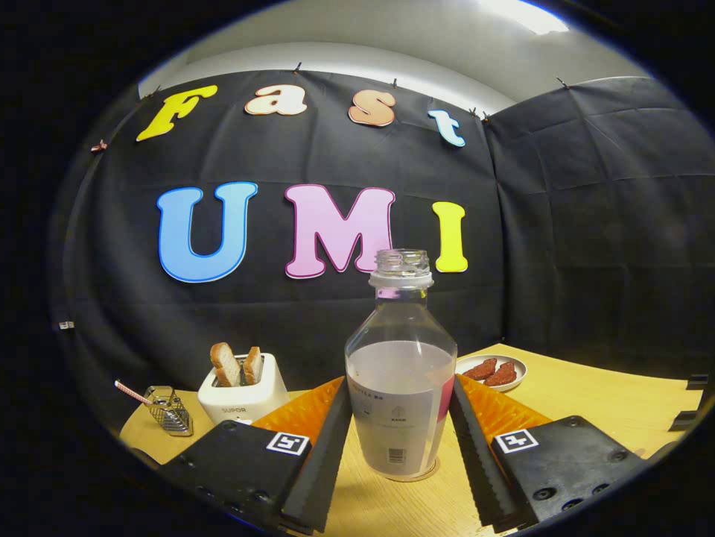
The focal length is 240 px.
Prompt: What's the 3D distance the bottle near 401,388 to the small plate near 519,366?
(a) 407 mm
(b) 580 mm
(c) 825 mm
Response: b

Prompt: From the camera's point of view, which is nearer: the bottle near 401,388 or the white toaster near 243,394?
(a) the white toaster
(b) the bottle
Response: b

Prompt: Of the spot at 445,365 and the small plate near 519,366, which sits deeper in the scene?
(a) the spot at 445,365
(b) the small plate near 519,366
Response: b

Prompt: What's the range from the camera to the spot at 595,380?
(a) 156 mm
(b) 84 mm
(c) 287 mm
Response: c

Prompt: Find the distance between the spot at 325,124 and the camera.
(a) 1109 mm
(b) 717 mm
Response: b

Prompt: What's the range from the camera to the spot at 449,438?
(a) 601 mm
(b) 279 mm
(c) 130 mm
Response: b

